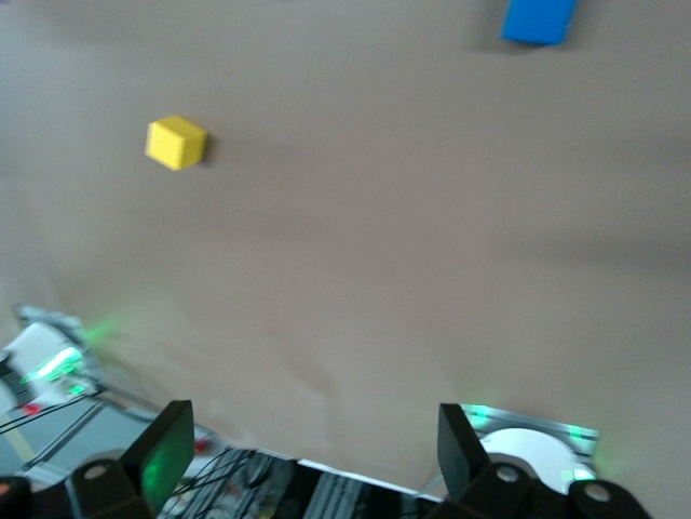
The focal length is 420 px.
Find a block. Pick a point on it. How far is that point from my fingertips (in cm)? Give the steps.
Where the fingertips would meet: at (320, 413), depth ≈ 16.4 cm
Block: at (176, 141), depth ≈ 53.5 cm
Ahead = object depth - fingertip depth = 53.5 - 16.4 = 37.1 cm
Right of the fingertips ≈ -21.0 cm
Down from the fingertips ≈ -21.4 cm
Distance = sqrt(ahead^2 + right^2 + down^2) = sqrt(37.1^2 + (-21.0)^2 + (-21.4)^2) = 47.7 cm
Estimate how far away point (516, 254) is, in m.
0.512
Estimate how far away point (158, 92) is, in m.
0.571
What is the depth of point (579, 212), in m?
0.465
